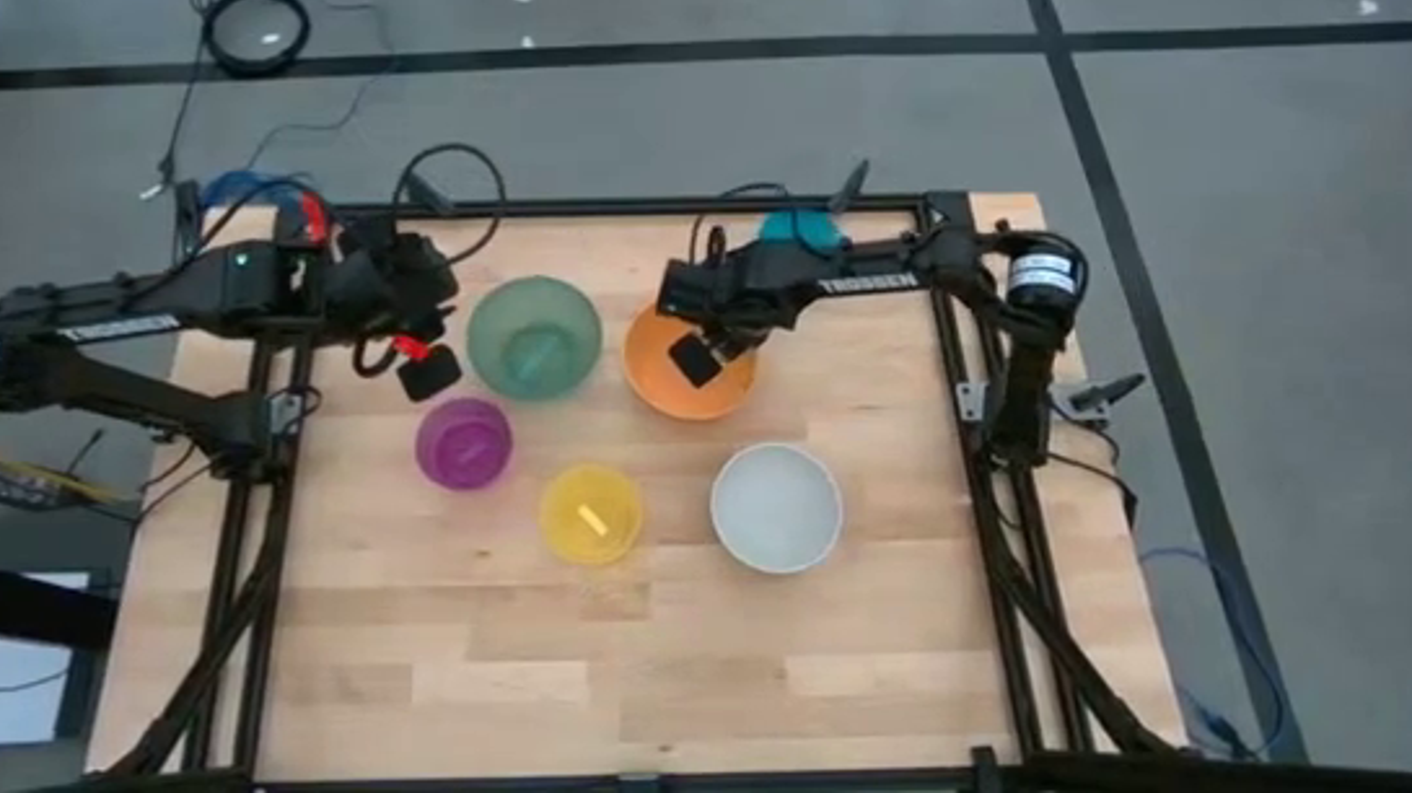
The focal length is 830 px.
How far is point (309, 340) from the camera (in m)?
0.701
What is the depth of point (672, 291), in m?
0.887
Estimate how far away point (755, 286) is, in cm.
81.4
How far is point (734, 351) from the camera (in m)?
0.998
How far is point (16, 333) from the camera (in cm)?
64.2
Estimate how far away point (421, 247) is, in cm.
76.0
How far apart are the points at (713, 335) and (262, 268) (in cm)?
53.1
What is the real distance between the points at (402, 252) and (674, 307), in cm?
32.2
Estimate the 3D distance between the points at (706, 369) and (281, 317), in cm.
50.1
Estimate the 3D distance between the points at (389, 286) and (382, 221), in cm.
16.7
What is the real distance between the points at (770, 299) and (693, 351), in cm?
18.7
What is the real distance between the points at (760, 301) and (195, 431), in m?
0.603
